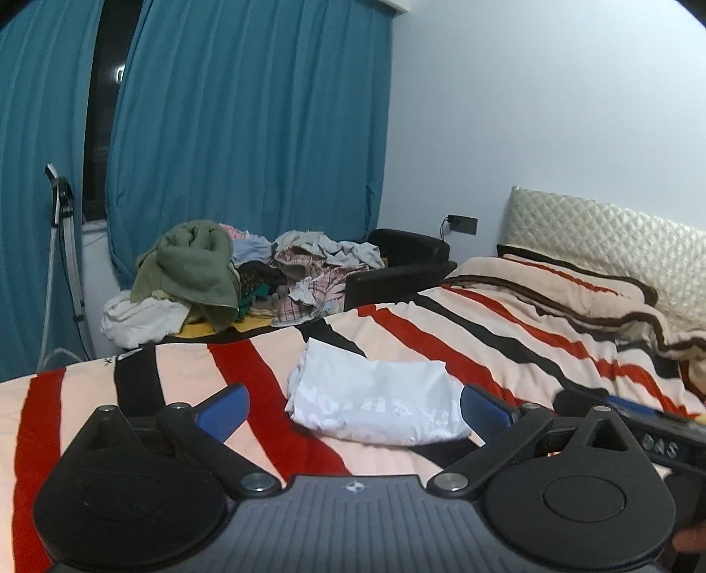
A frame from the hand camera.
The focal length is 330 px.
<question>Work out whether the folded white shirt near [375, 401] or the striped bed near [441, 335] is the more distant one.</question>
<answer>Probably the striped bed.</answer>
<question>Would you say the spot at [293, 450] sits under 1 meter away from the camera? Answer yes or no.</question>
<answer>Yes.</answer>
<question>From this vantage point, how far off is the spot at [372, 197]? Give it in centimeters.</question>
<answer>It's 209.8 centimeters away.</answer>
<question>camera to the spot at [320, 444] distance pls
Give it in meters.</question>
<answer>Estimated at 0.452 meters.</answer>
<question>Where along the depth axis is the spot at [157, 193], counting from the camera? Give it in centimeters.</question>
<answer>128.5 centimeters or so.</answer>
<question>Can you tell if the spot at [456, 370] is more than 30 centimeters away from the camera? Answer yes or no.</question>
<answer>Yes.</answer>
